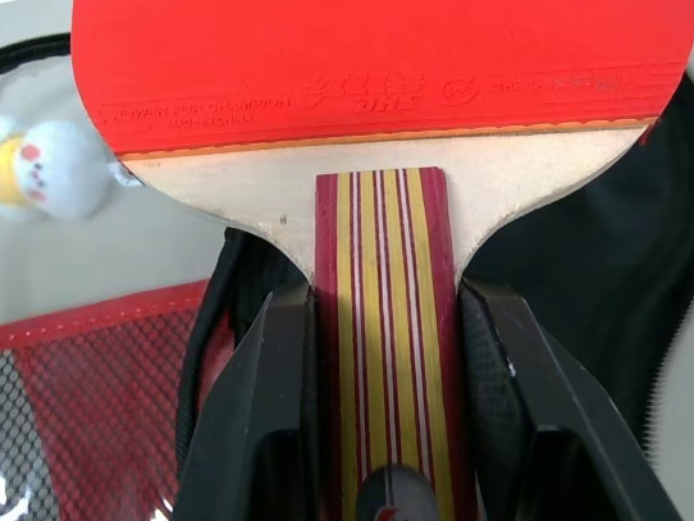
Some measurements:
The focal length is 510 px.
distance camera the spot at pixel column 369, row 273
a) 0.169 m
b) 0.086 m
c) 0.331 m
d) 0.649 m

b)

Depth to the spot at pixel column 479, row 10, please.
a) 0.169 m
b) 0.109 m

b)

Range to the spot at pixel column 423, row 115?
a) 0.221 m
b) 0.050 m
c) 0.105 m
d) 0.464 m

c)

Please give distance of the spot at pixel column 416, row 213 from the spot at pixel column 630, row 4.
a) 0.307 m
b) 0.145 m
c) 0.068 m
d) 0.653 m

c)

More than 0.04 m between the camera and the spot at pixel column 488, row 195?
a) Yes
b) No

a)

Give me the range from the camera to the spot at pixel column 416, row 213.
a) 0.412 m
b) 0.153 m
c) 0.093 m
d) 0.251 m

c)

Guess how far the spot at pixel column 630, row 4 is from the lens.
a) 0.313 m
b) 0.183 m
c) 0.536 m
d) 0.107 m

d)

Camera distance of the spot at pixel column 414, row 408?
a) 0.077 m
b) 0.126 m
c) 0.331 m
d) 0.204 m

a)

